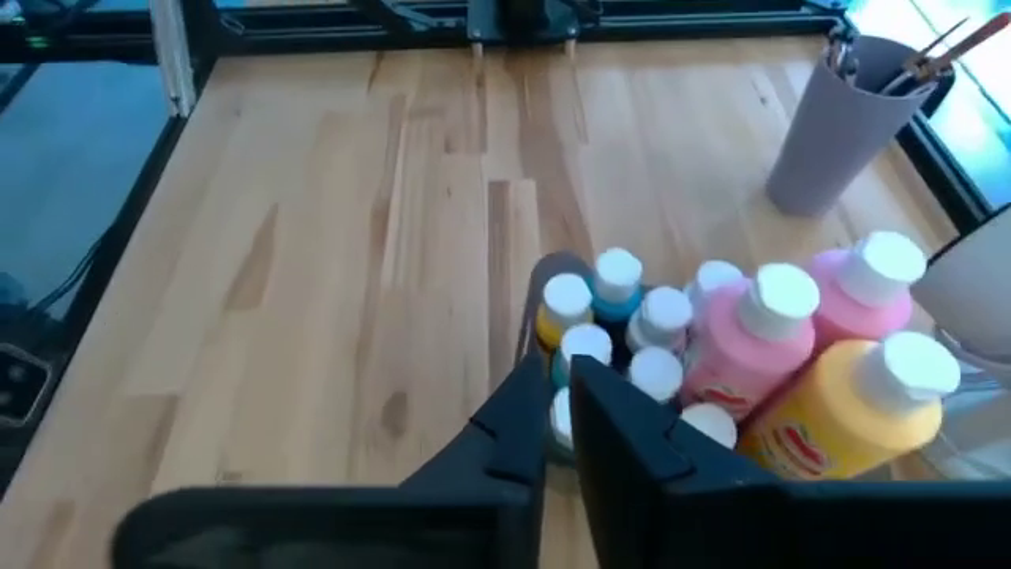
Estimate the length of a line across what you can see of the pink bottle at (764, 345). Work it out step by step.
Actual span ~ 4.5 cm
Opposite edges: (705, 320), (802, 361)
Apparent span = sqrt((802 - 705)**2 + (361 - 320)**2) = 105 px
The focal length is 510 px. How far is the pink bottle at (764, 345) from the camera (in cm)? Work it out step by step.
Depth = focal length * actual span / apparent span = 510 * 4.5 / 105 = 21.9 cm
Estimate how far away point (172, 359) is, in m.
0.38
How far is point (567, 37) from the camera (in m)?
0.58
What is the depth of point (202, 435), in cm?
34.7
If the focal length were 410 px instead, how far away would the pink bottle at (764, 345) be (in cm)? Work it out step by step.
Depth = focal length * actual span / apparent span = 410 * 4.5 / 105 = 17.6 cm
